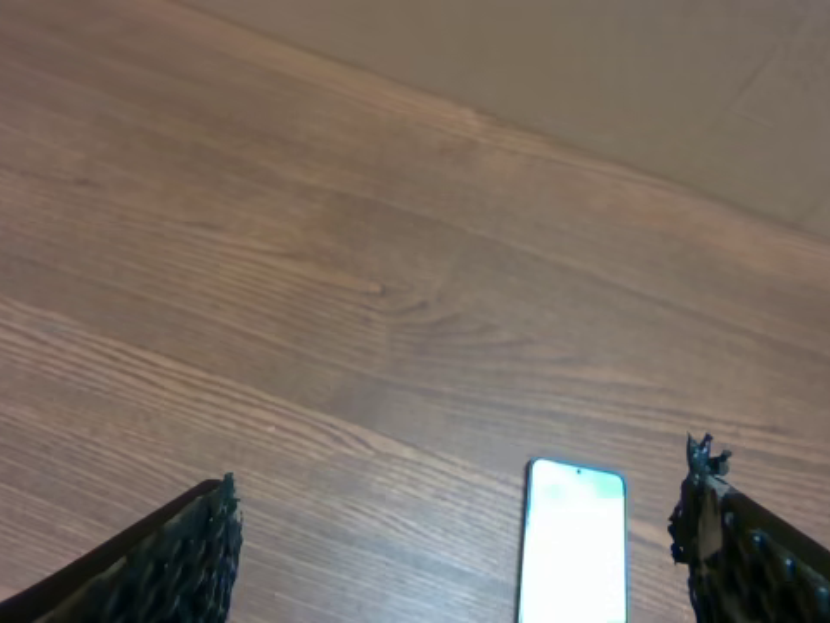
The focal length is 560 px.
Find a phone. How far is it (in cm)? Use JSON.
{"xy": [573, 587], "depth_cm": 38.4}
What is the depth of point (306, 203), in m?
0.507
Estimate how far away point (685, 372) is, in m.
0.495
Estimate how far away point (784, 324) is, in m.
0.547
